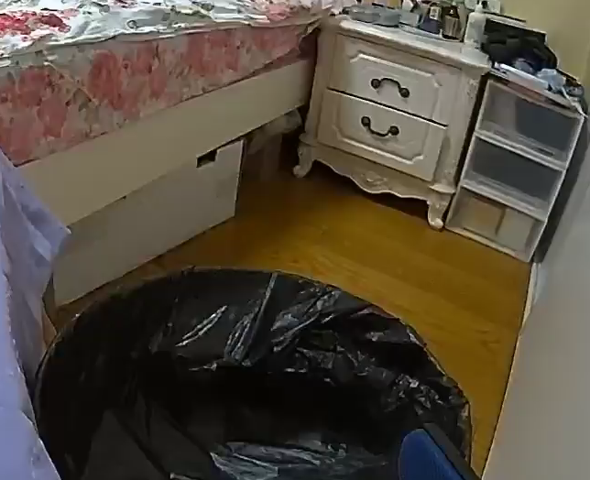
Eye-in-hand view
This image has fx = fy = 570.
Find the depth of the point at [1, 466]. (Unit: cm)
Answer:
17.3
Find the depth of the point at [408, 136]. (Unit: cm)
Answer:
170.7
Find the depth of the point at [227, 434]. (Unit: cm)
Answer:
41.1
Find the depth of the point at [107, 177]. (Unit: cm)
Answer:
107.0
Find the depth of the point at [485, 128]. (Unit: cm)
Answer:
165.8
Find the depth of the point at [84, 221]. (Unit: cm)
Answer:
109.7
